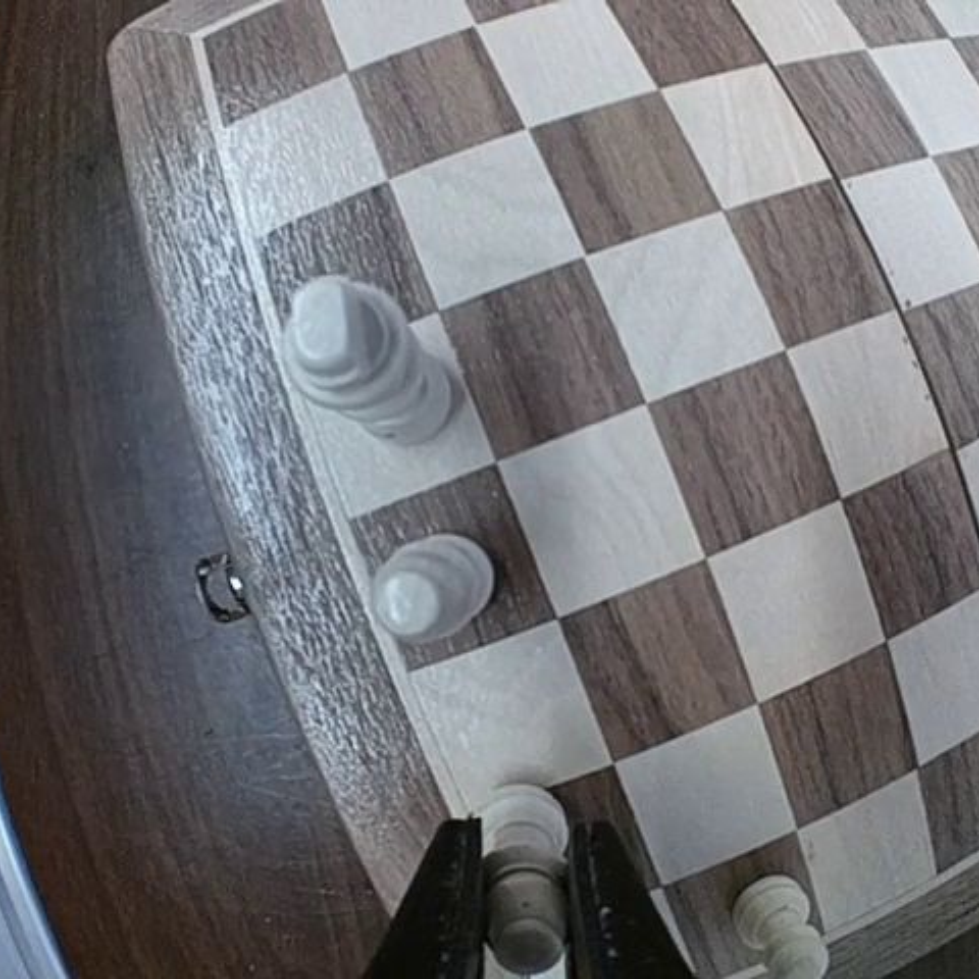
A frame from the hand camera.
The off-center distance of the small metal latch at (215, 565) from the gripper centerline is 7 cm left.
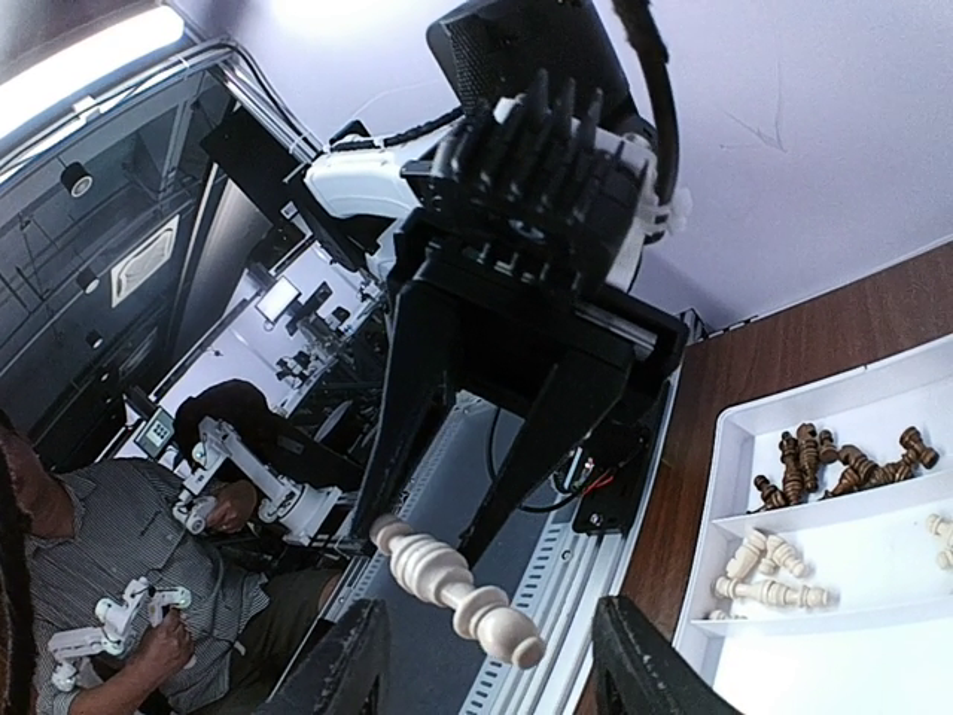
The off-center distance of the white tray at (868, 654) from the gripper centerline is 22 cm right.
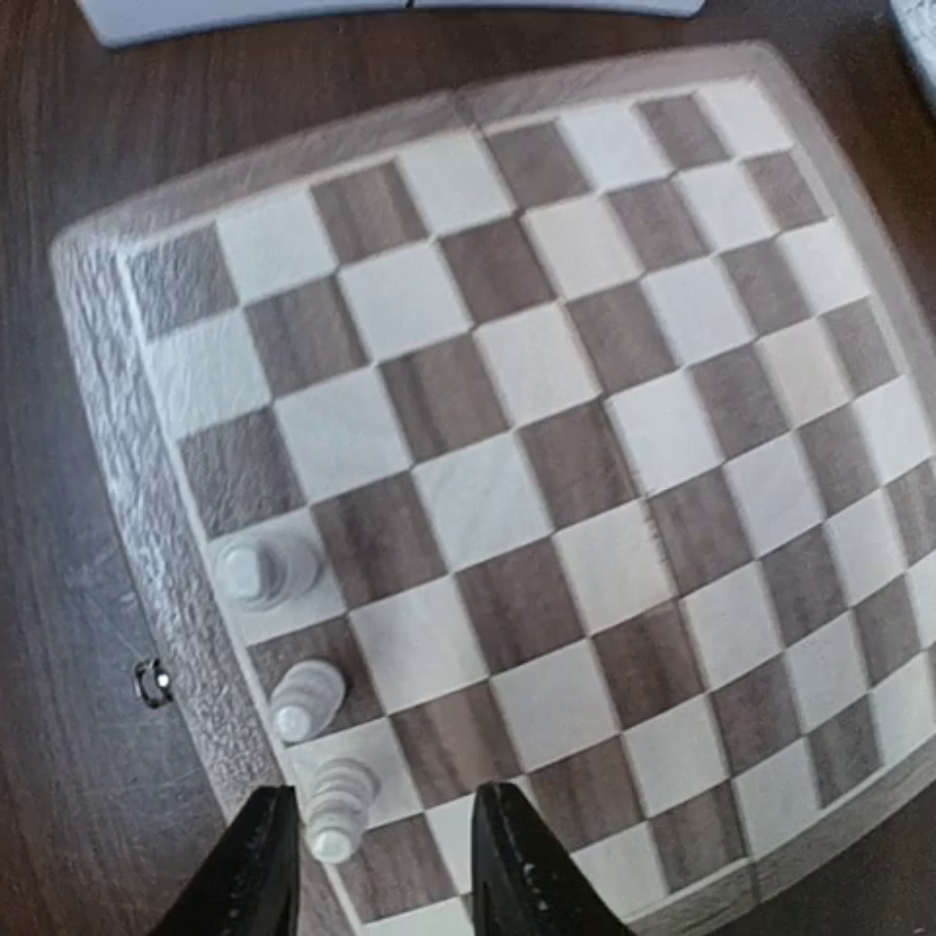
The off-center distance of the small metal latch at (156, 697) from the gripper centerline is 7 cm left.
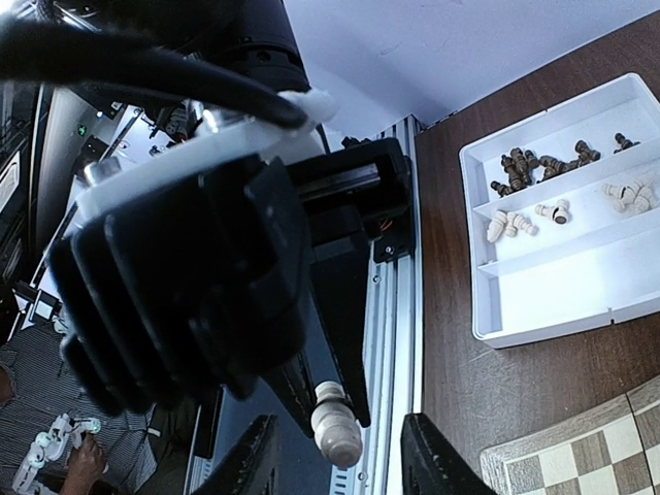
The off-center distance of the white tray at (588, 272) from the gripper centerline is 25 cm right.
